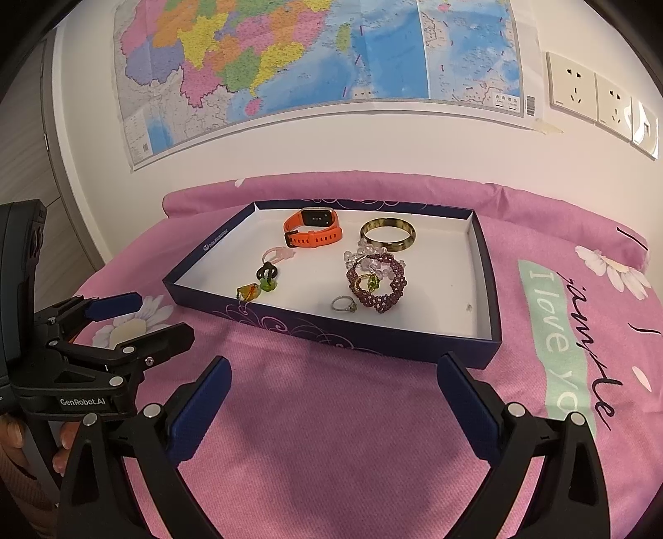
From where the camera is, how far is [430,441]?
0.381ft

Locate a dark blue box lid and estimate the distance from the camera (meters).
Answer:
(332, 336), 0.170 meters

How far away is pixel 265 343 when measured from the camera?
187mm

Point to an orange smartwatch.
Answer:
[313, 228]

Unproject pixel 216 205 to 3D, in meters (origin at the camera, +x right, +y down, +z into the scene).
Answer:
(-0.237, -0.167, 0.461)

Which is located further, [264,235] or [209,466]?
[264,235]

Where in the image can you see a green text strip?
[555,332]

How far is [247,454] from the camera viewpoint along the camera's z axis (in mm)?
122

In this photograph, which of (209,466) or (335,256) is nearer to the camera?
(209,466)

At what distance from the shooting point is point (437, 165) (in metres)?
0.307

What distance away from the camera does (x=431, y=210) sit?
267 millimetres

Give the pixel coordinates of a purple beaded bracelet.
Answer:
(377, 280)

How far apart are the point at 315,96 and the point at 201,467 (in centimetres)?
43.7

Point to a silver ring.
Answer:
(343, 305)

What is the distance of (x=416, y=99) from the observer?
25.7cm

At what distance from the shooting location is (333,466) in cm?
11.4

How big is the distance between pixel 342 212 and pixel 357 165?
0.104m

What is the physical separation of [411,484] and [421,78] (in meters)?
0.405

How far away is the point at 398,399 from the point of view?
0.463ft

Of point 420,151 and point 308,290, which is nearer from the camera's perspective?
point 308,290

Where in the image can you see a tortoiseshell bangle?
[388, 234]

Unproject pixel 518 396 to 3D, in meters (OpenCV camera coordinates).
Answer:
(0.120, 0.071, 0.120)

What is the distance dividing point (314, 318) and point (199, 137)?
47.9 cm
